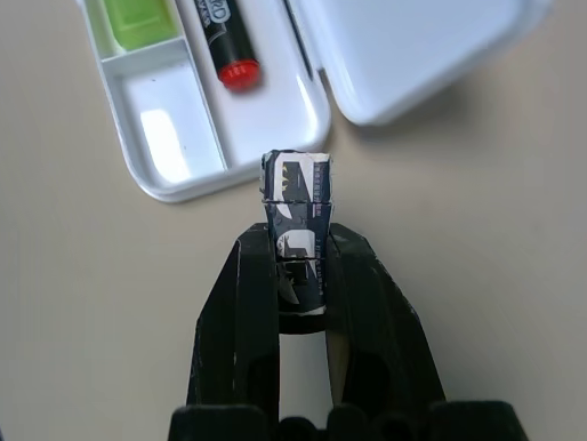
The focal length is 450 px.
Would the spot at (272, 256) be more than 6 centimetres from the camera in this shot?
Yes.
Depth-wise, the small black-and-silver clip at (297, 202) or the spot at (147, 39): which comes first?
small black-and-silver clip at (297, 202)
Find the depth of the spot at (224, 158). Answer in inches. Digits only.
7.2
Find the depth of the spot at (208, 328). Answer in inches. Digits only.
3.5
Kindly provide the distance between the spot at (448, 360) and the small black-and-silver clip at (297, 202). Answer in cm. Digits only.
11.2
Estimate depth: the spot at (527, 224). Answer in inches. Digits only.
7.8
